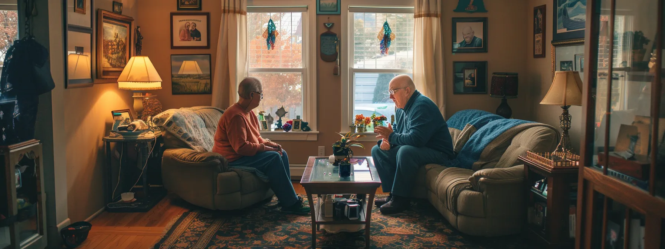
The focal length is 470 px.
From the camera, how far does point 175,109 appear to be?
4832 millimetres

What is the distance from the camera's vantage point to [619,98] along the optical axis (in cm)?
199

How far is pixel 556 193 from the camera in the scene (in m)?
2.91

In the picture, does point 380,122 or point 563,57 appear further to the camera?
point 380,122

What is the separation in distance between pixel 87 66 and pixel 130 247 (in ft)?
5.31

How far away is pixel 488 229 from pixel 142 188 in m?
3.09

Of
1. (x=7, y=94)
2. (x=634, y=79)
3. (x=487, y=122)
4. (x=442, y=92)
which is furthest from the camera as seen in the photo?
(x=442, y=92)

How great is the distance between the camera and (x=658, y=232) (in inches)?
69.1

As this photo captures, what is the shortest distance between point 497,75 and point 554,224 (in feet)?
7.52

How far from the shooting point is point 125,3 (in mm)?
4789

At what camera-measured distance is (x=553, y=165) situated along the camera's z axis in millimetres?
2885

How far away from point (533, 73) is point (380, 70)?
1.62m

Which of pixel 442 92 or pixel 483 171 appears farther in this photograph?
pixel 442 92

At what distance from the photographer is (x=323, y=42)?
5.14m

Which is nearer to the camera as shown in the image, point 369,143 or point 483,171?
point 483,171

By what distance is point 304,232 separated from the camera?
11.5ft

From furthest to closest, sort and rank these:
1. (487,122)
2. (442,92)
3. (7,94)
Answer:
(442,92) → (487,122) → (7,94)

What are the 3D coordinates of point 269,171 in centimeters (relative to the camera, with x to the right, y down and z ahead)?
(-53, 39, 398)

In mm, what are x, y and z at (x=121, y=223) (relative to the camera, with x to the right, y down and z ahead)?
(-1693, 795, 3803)

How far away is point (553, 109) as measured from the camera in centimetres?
462

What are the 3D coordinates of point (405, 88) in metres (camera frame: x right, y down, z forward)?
(0.64, -0.32, 4.15)

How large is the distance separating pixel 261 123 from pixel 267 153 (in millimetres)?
1413

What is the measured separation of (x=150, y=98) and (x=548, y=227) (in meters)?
3.81
